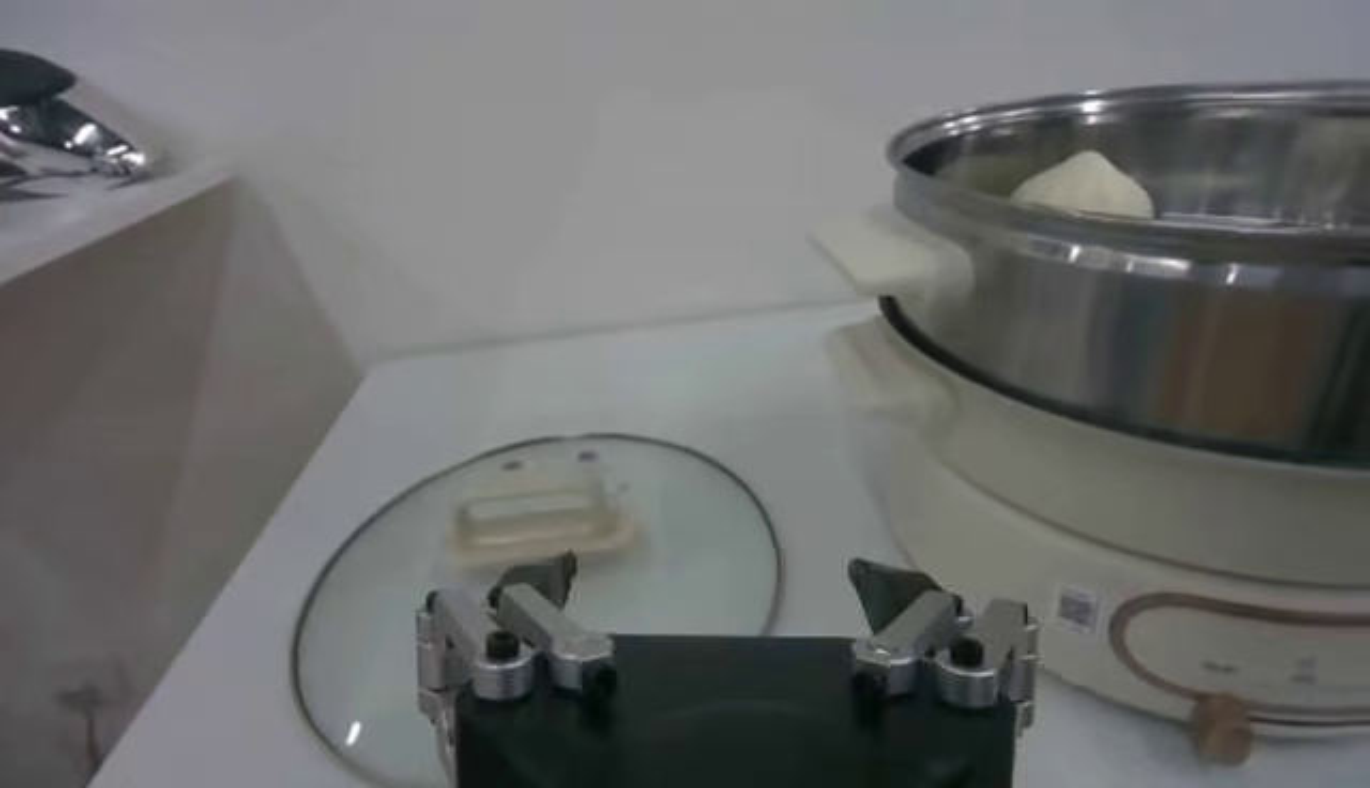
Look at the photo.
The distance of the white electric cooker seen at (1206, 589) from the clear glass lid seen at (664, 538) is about 27.6 cm.
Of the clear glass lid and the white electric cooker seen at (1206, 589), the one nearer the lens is the white electric cooker.
